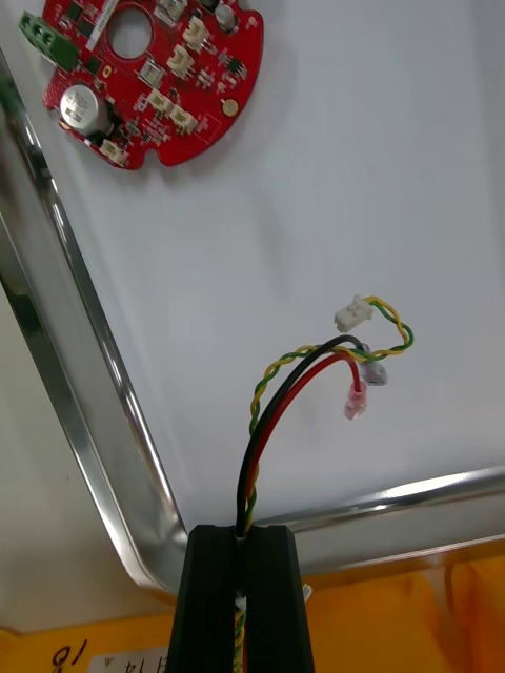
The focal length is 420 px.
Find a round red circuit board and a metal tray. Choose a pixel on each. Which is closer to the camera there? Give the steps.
Round red circuit board: pixel (157, 73), depth ~ 16.2 cm
Metal tray: pixel (94, 347), depth ~ 19.6 cm
Comparison: 16.2 < 19.6
Closer: round red circuit board
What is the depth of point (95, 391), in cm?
19.2
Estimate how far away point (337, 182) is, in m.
0.18
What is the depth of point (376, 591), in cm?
22.9
